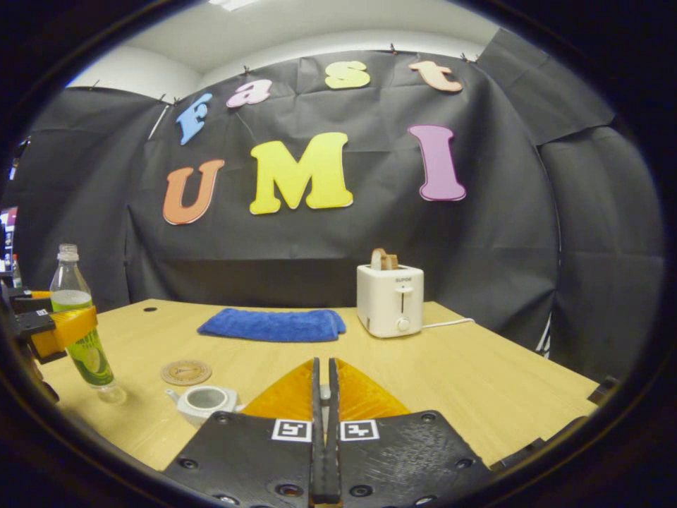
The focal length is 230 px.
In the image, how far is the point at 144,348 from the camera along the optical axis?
1.078 feet

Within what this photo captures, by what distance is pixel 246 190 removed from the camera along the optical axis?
31.30 inches

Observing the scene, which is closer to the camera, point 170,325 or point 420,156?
point 170,325

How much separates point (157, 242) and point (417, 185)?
42.79 inches

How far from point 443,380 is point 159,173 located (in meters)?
1.374

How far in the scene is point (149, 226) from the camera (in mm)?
812

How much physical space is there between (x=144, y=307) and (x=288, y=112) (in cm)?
106.9

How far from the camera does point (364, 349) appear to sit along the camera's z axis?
42.6 cm

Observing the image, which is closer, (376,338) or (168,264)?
(376,338)

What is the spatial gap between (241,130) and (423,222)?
0.846 metres

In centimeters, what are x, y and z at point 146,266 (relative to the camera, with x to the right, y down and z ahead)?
(-92.3, 3.9, 83.7)

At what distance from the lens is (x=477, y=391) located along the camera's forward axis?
0.222 metres

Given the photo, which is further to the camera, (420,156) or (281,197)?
(281,197)

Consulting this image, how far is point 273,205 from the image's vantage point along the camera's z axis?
30.78 inches

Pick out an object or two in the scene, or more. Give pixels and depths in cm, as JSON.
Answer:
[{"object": "white toaster", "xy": [389, 300], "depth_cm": 46.9}, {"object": "light wooden table", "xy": [472, 381], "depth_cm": 25.1}, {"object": "folded blue cloth", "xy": [271, 325], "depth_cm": 54.8}]

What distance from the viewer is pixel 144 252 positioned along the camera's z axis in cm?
83.9

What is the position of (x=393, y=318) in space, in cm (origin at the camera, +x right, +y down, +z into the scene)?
(11.9, 15.3, 46.9)

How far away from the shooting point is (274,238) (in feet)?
2.537
